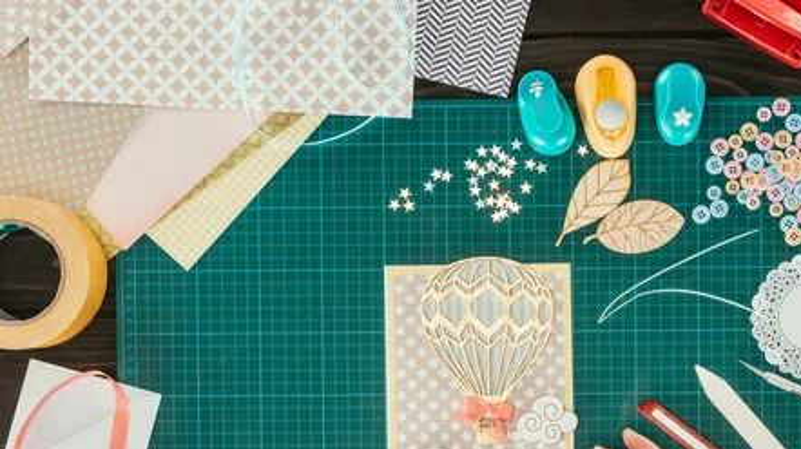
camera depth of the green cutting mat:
93 centimeters
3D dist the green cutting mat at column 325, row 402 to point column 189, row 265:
15 centimeters
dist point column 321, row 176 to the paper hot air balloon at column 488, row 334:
18 centimeters
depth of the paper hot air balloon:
92 centimeters
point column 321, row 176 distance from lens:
92 centimeters
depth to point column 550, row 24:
91 centimeters
